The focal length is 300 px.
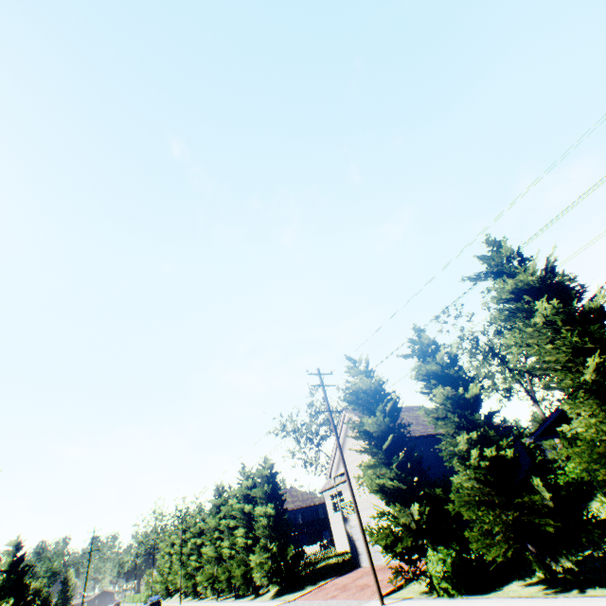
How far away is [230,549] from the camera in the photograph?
3450 cm

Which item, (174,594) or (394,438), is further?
(174,594)

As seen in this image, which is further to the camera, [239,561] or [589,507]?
[239,561]

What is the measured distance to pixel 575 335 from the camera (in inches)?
417

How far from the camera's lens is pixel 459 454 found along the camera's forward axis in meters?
12.9

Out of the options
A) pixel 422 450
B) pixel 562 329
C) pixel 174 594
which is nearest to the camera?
pixel 562 329

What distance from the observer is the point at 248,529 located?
103 feet

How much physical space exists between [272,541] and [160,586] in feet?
184

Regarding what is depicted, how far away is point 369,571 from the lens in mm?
21875

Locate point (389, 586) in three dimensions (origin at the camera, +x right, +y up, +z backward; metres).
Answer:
(4.79, -15.69, -16.77)

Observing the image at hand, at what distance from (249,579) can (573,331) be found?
119 ft

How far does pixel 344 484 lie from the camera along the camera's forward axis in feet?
114

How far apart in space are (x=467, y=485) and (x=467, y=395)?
3.98 meters

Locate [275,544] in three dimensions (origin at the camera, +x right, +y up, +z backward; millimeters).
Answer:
(-2447, -21196, -26547)

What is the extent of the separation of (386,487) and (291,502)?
55.1 m

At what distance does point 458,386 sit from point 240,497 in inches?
1171

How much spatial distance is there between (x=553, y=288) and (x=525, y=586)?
11114 millimetres

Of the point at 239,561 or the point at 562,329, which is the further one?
the point at 239,561

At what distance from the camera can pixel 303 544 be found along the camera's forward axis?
5628cm

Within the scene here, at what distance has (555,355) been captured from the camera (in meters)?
10.4

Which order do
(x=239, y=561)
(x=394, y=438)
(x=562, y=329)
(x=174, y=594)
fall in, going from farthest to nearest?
(x=174, y=594) > (x=239, y=561) > (x=394, y=438) > (x=562, y=329)

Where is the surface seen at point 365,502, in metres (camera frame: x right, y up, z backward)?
(5.11, -16.42, -24.97)

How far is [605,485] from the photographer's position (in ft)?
32.6
